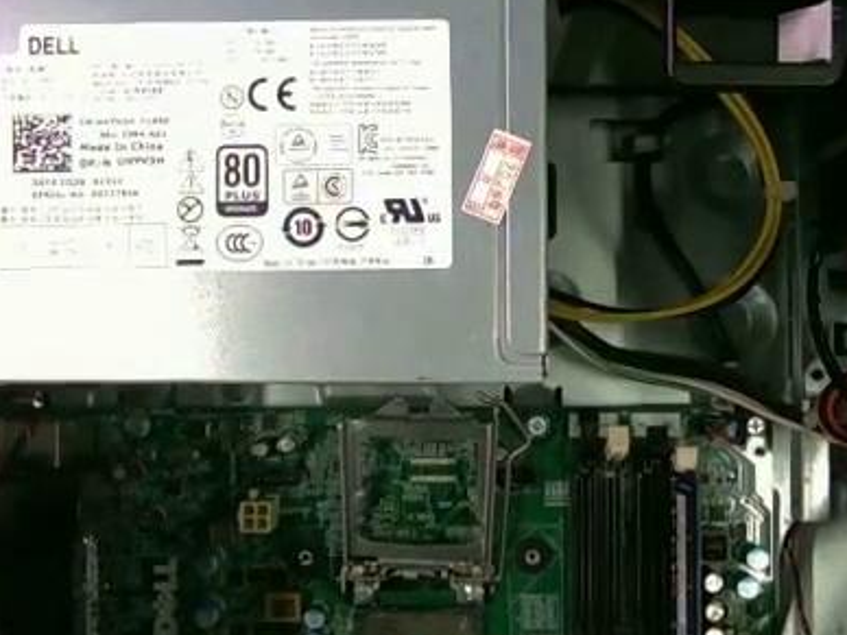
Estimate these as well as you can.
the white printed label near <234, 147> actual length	8 centimeters.
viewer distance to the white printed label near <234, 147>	15 centimeters.
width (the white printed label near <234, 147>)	4 centimeters.
